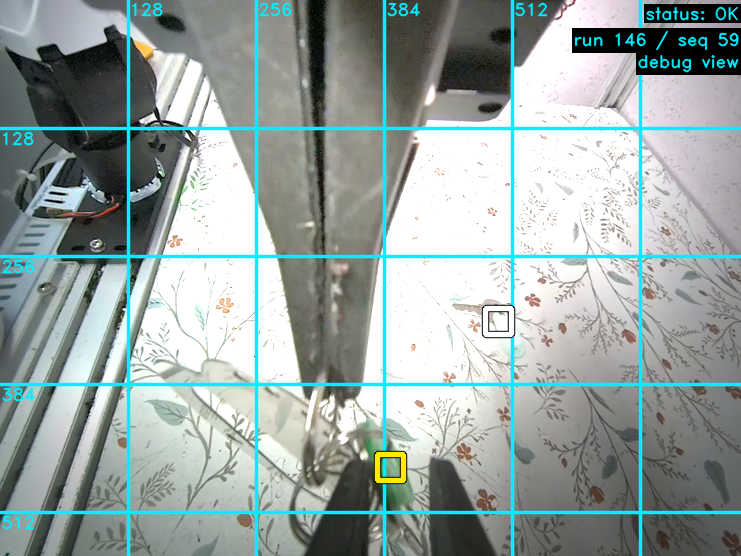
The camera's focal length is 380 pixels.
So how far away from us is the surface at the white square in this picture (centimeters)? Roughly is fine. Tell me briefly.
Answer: Maybe 39cm.
